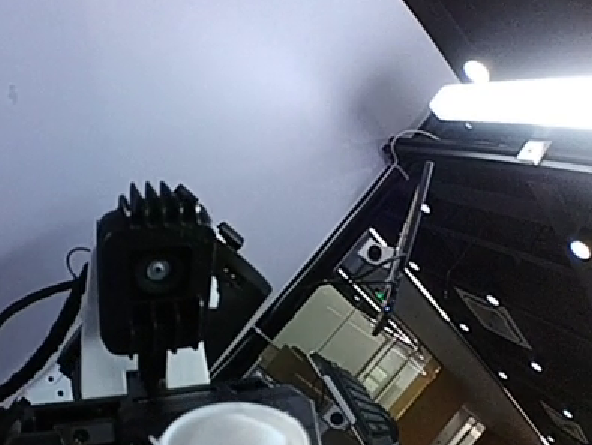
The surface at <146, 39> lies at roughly 0.666 m from the camera.
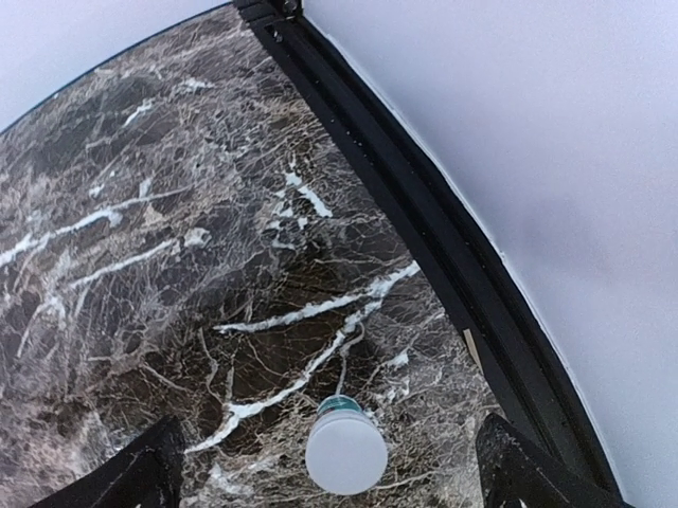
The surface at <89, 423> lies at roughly 0.169 m from the camera.
